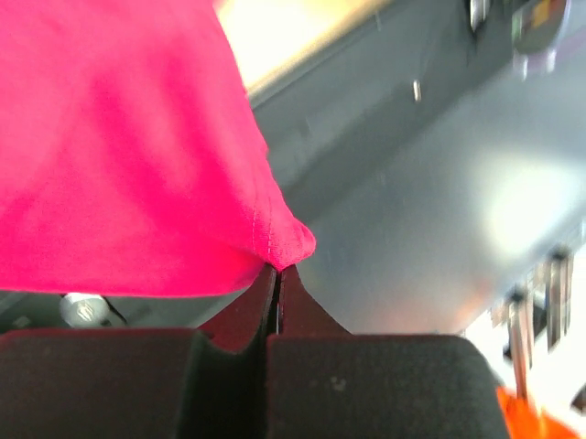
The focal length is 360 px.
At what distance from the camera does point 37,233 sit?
0.650 ft

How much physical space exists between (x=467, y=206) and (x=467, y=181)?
3.5 cm

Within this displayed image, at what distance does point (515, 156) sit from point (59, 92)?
49.4cm

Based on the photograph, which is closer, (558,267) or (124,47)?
(124,47)

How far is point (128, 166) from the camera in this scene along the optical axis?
19.8 cm

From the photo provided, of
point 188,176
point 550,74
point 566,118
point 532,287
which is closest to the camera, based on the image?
point 188,176

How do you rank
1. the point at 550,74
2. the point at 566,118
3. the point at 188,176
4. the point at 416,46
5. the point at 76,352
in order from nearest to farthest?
the point at 76,352 < the point at 188,176 < the point at 416,46 < the point at 550,74 < the point at 566,118

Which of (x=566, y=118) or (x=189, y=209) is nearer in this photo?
(x=189, y=209)

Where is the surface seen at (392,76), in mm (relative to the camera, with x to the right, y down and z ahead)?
(88, -134, 324)

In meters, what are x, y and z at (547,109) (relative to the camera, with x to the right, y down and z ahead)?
(0.324, -0.148, 0.457)

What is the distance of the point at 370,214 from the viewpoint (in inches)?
14.72

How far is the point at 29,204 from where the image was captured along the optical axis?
0.195 metres

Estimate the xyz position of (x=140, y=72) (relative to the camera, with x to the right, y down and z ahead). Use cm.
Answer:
(-8.4, -8.2, 19.2)

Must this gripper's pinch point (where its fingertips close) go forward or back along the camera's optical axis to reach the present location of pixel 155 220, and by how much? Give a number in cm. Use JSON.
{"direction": "forward", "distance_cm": 5.0}

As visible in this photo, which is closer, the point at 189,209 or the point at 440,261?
the point at 189,209

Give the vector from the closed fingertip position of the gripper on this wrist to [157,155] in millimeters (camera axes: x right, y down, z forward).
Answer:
(-68, -56, 44)

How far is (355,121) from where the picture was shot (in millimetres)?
322

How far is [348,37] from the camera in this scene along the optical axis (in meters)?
0.291

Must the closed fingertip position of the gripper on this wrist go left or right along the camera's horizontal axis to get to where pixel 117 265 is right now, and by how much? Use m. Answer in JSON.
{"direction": "left", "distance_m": 0.095}

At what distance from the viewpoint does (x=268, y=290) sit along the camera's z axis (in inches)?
4.28

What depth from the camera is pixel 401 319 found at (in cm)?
46.9

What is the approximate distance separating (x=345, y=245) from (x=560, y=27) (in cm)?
30.8

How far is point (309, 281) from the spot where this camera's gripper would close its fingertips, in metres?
0.221

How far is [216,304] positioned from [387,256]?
0.655 ft

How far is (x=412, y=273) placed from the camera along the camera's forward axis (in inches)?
17.52

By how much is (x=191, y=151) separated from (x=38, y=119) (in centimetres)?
8.3

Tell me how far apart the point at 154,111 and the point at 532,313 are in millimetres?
694
